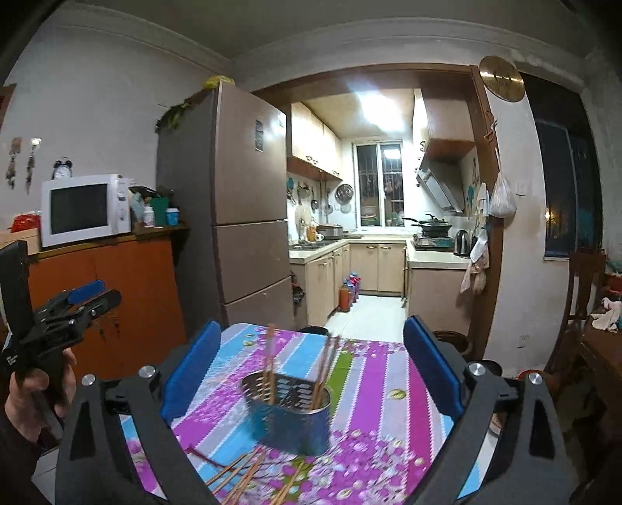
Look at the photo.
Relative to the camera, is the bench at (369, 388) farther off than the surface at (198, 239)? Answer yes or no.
no
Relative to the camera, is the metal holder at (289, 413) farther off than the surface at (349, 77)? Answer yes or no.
no
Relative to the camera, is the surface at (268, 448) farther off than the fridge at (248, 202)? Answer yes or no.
no
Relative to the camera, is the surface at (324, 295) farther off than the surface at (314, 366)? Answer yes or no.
yes
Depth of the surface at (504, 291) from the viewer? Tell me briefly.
Relative to the camera, the surface at (504, 291) sits at a depth of 109.1 centimetres.
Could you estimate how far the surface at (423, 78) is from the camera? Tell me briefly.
From where the picture was taken, the surface at (423, 78) is about 113.9 centimetres away.
